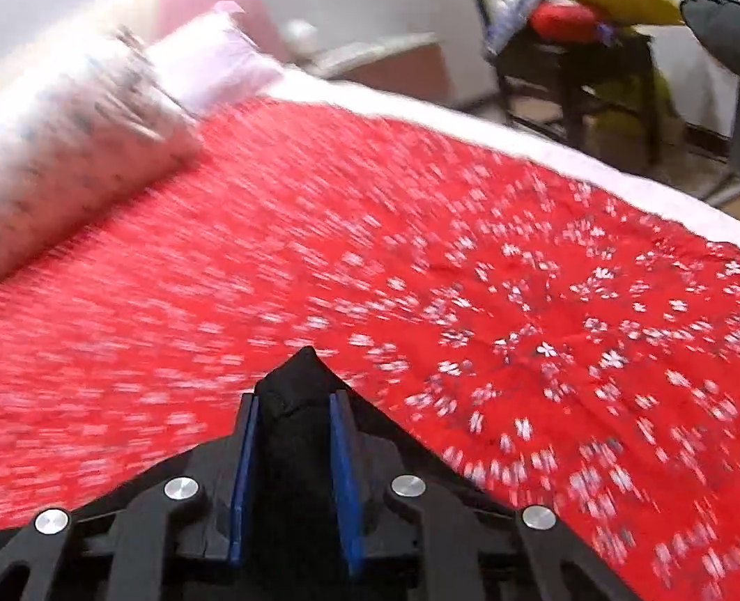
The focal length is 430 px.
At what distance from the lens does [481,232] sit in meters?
0.311

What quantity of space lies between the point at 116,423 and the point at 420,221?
0.284 meters

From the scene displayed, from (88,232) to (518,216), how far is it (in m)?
0.720

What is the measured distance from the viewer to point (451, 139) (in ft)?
1.515

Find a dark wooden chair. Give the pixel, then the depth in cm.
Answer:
(540, 33), 91.0 cm

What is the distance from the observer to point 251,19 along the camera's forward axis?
46.63 inches

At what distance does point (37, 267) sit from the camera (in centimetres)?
63.8

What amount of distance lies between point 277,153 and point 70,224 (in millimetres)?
474

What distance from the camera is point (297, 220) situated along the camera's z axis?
0.421m

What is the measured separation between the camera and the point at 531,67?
0.989 m

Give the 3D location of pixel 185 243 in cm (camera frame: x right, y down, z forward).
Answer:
(-21.6, -6.8, 47.2)

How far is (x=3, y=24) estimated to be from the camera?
863mm

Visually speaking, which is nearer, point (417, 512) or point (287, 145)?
point (417, 512)

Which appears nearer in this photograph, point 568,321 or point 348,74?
point 568,321

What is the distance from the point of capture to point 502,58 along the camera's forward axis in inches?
42.31

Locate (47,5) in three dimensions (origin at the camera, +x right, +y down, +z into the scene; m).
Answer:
(-1.066, -1.062, 0.920)

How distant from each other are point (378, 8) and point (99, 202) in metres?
1.283

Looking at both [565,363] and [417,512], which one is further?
[565,363]
